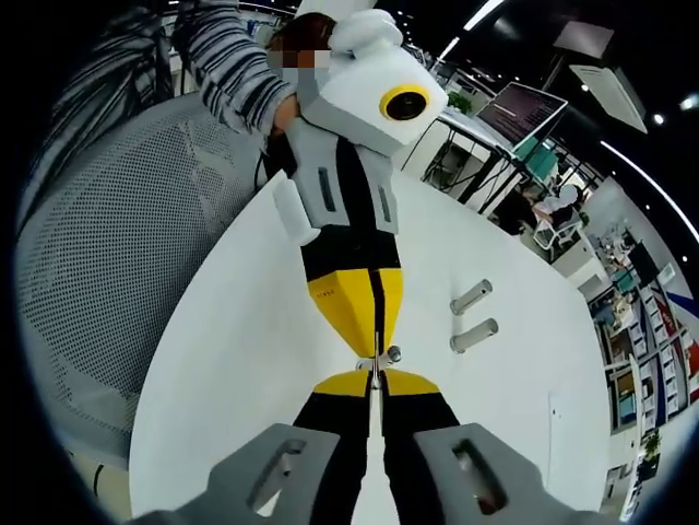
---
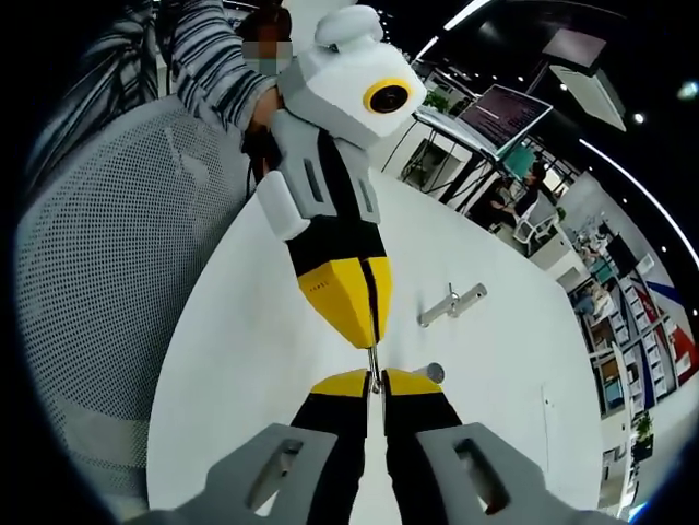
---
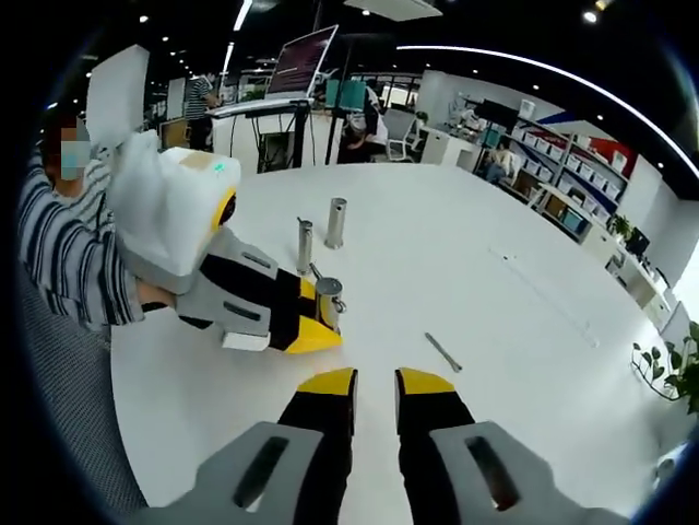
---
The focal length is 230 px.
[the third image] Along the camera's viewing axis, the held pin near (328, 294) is 15.5 centimetres out.
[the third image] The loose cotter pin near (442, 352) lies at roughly 20.5 centimetres from the camera.
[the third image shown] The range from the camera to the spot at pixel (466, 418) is 6.1 centimetres.
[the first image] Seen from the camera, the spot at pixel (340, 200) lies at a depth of 11.4 centimetres.
